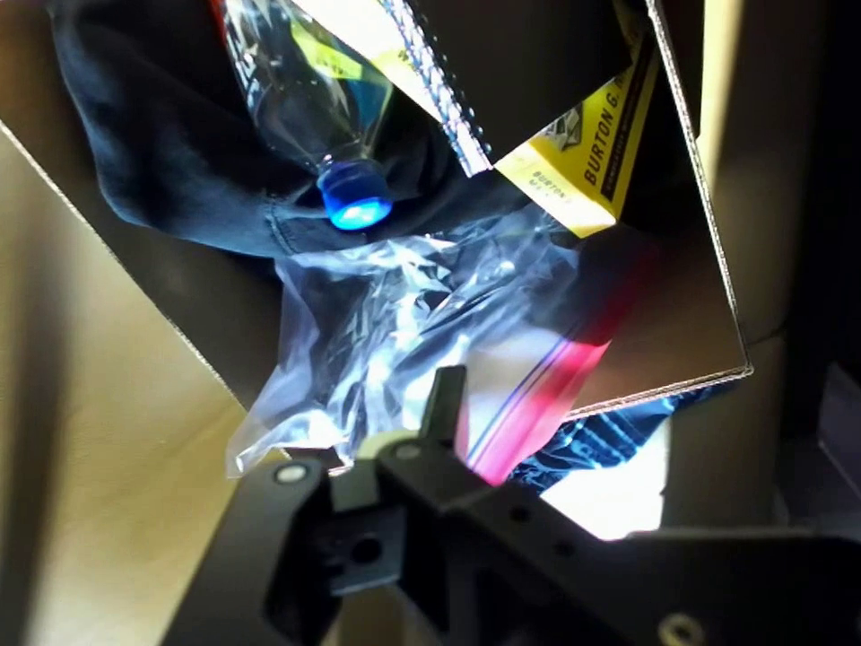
> Do you know how wide the blue cap is?
a: 0.6 inches
b: 1.2 inches
b
> Which is farther from the spot the photo was taken from, the plastic bag at (483, 297) or the spiral-bound notepad?
a: the plastic bag
b: the spiral-bound notepad
a
